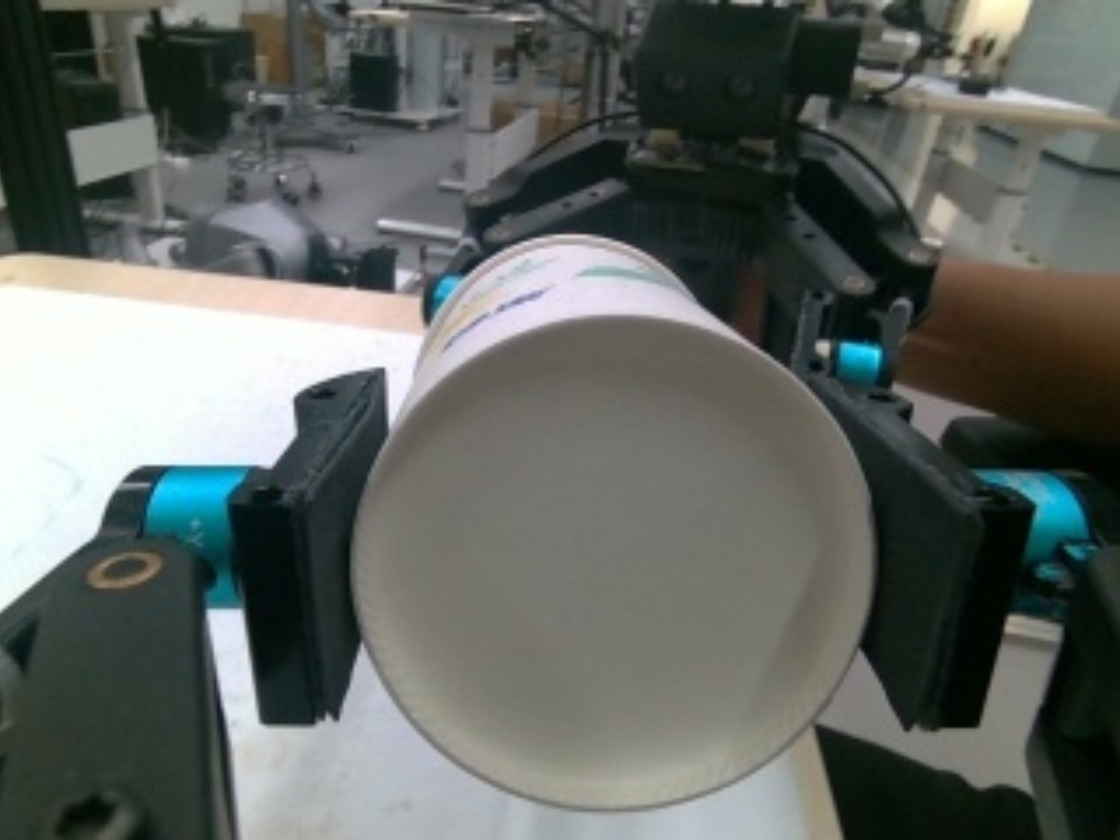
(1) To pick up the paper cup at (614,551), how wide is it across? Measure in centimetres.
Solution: Looks like 5.5 cm.
